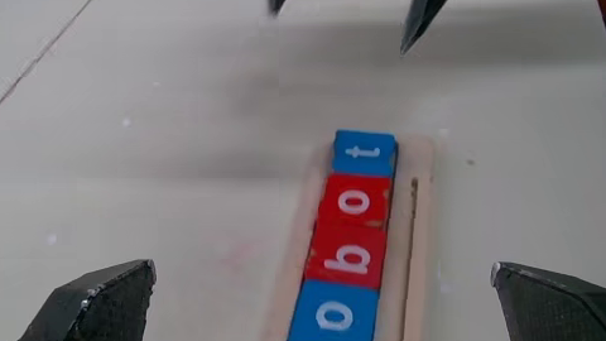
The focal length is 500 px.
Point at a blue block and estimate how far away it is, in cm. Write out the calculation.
Location: (333, 317)
Edges: (294, 312), (374, 325)
Size in pixels = √((374 - 294)² + (325 - 312)²) = 81 px
Physical size ≈ 3.1 cm
Distance from the camera = focal length · physical size / size in pixels = 500 · 3.1 / 81 = 19.1 cm
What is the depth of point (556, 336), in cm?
8.0
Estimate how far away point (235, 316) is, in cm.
20.3
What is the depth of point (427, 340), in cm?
18.9
